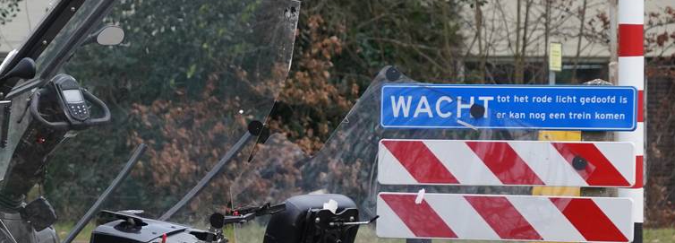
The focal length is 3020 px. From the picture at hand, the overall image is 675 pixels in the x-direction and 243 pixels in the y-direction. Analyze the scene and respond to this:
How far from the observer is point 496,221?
642 inches

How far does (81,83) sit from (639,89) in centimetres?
343

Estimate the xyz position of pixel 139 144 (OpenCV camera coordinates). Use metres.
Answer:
(-0.99, 0.12, 15.08)

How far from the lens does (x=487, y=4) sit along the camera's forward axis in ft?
122

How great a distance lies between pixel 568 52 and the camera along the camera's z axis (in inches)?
1530

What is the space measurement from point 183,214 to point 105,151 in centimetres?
59

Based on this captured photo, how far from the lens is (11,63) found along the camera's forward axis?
1522cm

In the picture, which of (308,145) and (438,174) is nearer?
(438,174)

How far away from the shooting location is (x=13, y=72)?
14.5m

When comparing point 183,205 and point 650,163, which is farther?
point 650,163

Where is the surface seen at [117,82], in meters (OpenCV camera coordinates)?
(-1.09, -0.19, 14.97)

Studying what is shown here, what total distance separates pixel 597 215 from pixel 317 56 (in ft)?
64.0

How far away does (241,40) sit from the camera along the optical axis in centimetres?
1537

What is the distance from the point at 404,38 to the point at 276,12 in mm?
21356

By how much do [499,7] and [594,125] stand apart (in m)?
20.7

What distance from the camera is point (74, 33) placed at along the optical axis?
14951 mm

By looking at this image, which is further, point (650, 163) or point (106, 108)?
point (650, 163)

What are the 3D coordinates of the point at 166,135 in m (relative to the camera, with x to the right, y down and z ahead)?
(-0.86, 0.07, 15.17)

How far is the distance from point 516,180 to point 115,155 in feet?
7.73

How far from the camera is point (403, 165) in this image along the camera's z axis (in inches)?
647

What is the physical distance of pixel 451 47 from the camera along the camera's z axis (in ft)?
121
